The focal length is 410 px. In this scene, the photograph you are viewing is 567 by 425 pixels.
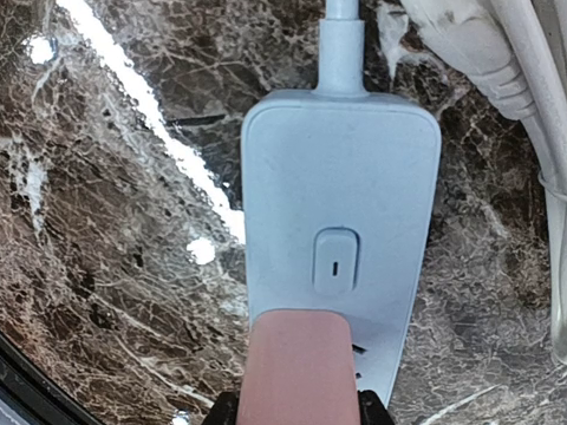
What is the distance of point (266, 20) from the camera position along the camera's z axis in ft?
0.320

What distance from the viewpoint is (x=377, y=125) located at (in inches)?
3.12

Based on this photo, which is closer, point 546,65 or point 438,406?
point 546,65

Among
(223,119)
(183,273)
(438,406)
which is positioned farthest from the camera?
(438,406)

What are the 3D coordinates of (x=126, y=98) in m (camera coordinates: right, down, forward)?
(-0.045, -0.033, 0.108)

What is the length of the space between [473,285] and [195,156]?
0.102 meters

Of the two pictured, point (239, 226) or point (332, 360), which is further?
point (239, 226)

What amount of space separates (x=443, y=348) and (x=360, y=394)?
7.1 centimetres

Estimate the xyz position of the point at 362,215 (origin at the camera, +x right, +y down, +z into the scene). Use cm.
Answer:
(1.7, 0.1, 8.9)

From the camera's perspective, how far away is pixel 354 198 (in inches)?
3.43

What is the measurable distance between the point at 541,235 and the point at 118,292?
15.2cm

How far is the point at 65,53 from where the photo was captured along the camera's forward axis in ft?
0.335

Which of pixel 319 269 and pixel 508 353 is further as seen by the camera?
pixel 508 353

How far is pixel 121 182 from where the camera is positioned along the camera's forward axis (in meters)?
0.120

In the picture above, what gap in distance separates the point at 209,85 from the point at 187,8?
0.88 inches

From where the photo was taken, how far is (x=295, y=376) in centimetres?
8.4

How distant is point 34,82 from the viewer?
0.106 metres

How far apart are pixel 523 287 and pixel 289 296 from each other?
0.093 metres

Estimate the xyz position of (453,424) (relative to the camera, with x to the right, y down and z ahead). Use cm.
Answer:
(8.2, 10.4, 16.8)

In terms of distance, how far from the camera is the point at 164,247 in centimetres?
12.9

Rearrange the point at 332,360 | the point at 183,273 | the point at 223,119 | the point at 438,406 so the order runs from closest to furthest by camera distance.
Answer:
1. the point at 332,360
2. the point at 223,119
3. the point at 183,273
4. the point at 438,406

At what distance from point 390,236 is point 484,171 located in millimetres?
46

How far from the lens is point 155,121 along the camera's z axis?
11.1cm
